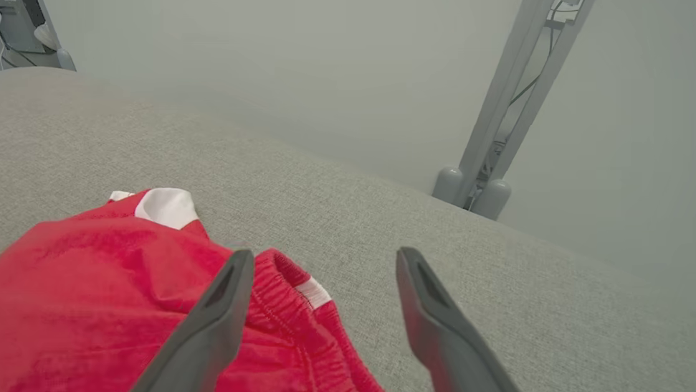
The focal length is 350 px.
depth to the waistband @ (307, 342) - 172 mm
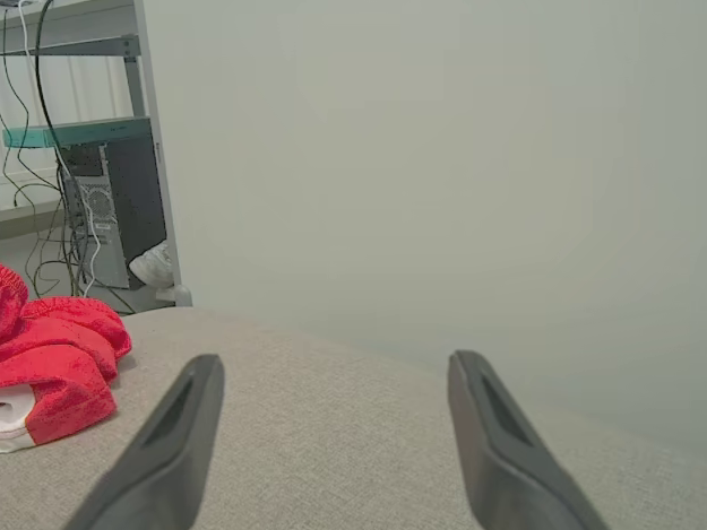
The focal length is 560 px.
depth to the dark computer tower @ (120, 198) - 1441 mm
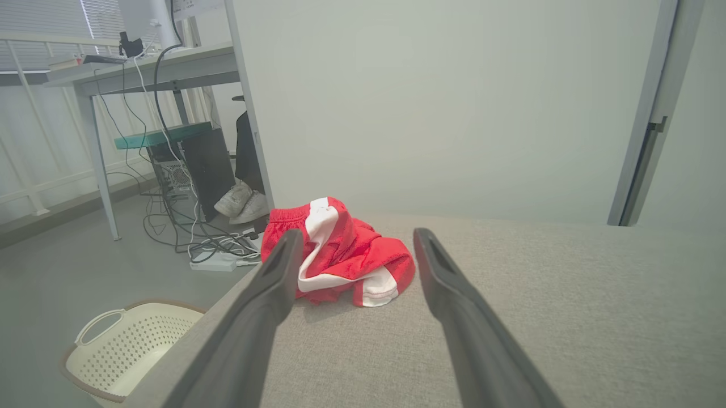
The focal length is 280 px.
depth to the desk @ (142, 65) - 864 mm
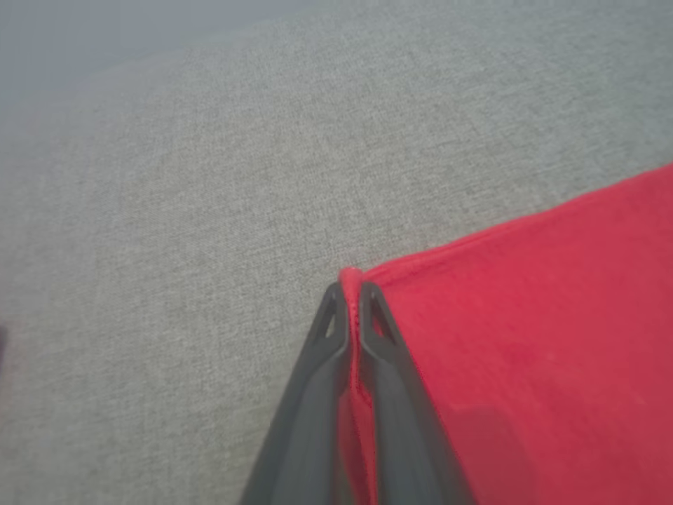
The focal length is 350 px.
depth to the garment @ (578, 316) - 89 mm
